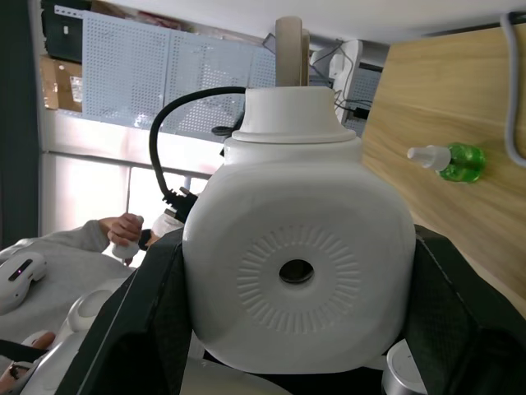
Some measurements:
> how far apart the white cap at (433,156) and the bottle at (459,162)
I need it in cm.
3.3 cm
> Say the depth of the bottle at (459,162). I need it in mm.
372 mm
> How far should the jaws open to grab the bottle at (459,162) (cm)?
4.2 cm
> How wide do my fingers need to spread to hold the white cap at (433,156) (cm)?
2.6 cm
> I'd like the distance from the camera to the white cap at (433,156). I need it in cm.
36.9 cm
